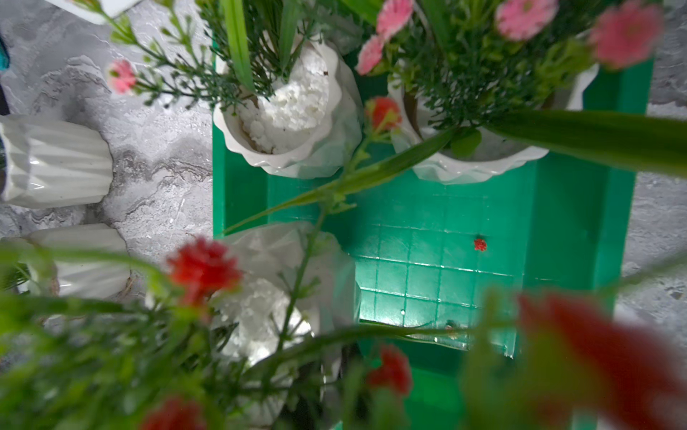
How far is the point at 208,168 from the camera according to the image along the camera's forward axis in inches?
10.03

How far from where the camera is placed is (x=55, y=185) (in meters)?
0.25

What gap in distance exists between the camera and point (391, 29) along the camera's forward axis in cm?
6.5

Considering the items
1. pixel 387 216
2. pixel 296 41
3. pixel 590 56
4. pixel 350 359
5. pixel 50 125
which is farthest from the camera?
pixel 50 125

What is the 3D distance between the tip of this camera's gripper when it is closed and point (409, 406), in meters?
0.13

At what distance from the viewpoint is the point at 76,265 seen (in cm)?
24.8

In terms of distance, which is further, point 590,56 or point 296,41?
point 296,41

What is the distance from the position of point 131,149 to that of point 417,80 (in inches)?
12.95

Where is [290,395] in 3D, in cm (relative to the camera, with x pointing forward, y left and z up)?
(6.8, 1.2, -4.8)

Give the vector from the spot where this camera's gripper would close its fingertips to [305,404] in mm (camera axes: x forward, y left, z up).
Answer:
(-34, 8, 5)

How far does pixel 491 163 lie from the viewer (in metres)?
0.11

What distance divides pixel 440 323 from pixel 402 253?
2.48 inches

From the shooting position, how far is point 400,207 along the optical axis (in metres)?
0.21

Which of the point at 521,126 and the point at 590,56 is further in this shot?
the point at 521,126

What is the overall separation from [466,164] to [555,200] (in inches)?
3.67

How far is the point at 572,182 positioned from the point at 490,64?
0.396 feet

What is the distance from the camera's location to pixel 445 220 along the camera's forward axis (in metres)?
0.20

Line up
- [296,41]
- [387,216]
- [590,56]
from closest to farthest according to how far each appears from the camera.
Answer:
[590,56] → [296,41] → [387,216]

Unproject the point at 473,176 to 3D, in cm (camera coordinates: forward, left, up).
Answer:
(13.2, -7.7, 1.8)

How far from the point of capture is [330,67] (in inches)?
5.21

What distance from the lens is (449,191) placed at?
0.19 metres

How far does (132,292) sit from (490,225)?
15.50 inches

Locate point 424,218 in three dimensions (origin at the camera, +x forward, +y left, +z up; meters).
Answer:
(0.201, -0.075, -0.006)

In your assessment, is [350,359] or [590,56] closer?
[590,56]

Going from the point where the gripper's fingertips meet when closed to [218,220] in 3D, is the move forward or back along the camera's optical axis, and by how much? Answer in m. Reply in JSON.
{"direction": "forward", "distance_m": 0.088}

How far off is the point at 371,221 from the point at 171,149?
22.9 centimetres

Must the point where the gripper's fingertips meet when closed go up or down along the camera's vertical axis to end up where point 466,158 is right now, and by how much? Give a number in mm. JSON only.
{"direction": "up", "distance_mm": 75}
